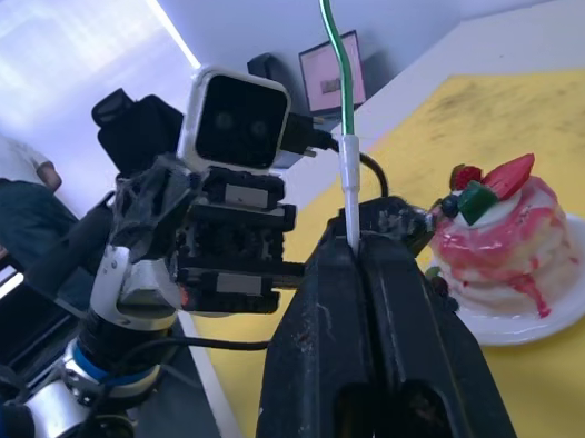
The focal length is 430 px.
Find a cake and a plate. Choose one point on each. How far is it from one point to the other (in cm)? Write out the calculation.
Cake: at (504, 249), depth ≈ 24.8 cm
Plate: at (492, 329), depth ≈ 26.8 cm
Offset in the image plane ≈ 5.2 cm
Depth offset = 26.8 - 24.8 = 2.0 cm
Total distance = √(offset in the image plane² + depth offset²) = √(5.2² + 2.0²) = 5.6 cm
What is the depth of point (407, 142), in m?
0.577
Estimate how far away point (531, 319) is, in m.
0.258
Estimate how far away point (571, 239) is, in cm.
26.2
